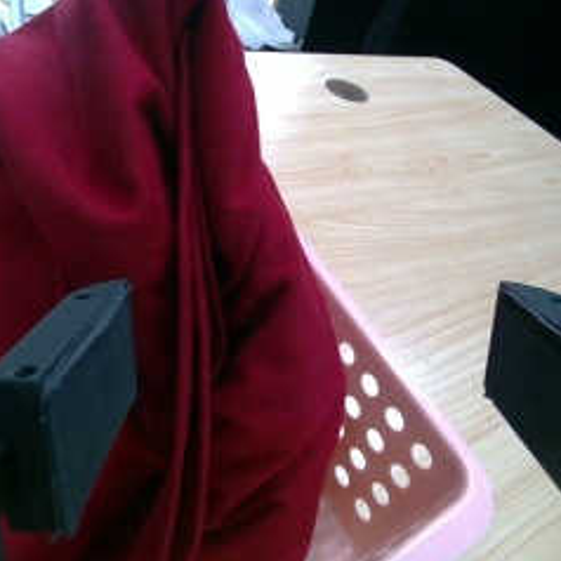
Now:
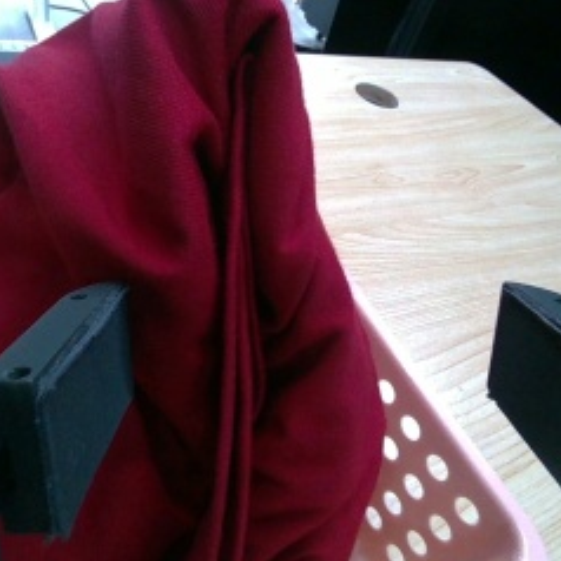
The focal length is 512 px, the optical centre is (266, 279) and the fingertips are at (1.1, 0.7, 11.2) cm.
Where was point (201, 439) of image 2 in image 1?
[163, 383]
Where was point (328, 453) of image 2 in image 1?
[285, 397]
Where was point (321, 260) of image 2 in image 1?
[269, 215]
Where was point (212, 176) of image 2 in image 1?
[164, 137]
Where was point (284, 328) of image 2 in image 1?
[239, 283]
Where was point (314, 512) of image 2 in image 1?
[275, 458]
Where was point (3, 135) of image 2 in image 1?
out of view
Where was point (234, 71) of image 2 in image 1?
[178, 44]
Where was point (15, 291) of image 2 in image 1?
out of view
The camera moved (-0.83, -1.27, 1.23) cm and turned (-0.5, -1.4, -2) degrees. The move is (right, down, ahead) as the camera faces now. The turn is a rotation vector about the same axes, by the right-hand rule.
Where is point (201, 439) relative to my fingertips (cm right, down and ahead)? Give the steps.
Match in image 1: (163, 383)
Lens distortion: small
Without the rotation = (163, 383) rotated by (0.5, 1.4, 2) degrees = (173, 374)
Parallax in y = 374 - 439 = -65 px
Pixels from centre = 374 - 279 = 95 px
Depth = (focal length * move down - pixels from centre * move ahead) / parallax = (512 * (-1.27) - 95 * 1.23) / (-65) = (-650.24 - 116.85) / (-65) = -767.09 / (-65) = 11.8 cm
Right of the camera = (x - centre x) * depth / focal length = (201 - 266) * 11.8 / 512 = -1.5 cm
Down from the camera = (y - centre y) * depth / focal length = (439 - 279) * 11.8 / 512 = 3.7 cm
Offset = (right, down, depth) - fingertips = (-1.5, 3.7, 11.8) - (1.1, 0.7, 11.2) = (-2.6, 3.0, 0.6) cm
Between the fingers? no
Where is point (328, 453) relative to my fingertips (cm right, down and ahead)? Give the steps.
Match in image 1: (285, 397)
Lens distortion: small
Without the rotation = (285, 397) rotated by (0.5, 1.4, 2) degrees = (293, 393)
Parallax in y = 393 - 453 = -60 px
Pixels from centre = 393 - 279 = 114 px
Depth = (focal length * move down - pixels from centre * move ahead) / parallax = (512 * (-1.27) - 114 * 1.23) / (-60) = (-650.24 - 140.22) / (-60) = -790.46 / (-60) = 13.2 cm
Right of the camera = (x - centre x) * depth / focal length = (328 - 266) * 13.2 / 512 = 1.6 cm
Down from the camera = (y - centre y) * depth / focal length = (453 - 279) * 13.2 / 512 = 4.5 cm
Offset = (right, down, depth) - fingertips = (1.6, 4.5, 13.2) - (1.1, 0.7, 11.2) = (0.5, 3.8, 2.0) cm
Between the fingers? no
